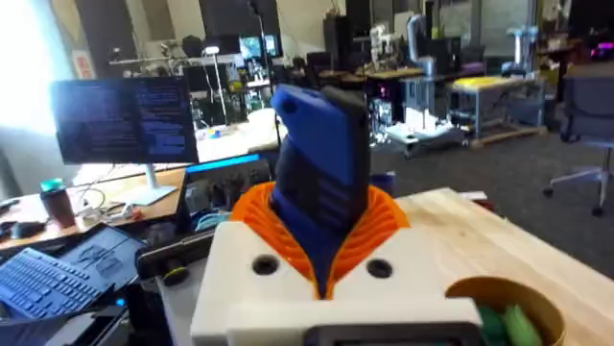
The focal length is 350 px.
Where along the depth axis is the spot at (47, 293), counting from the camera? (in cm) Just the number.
68

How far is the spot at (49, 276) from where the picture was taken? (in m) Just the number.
0.72

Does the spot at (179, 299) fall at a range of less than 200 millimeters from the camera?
No

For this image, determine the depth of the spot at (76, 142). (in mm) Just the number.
1310

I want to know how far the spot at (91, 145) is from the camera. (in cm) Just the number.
131

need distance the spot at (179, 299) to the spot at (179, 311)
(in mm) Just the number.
9

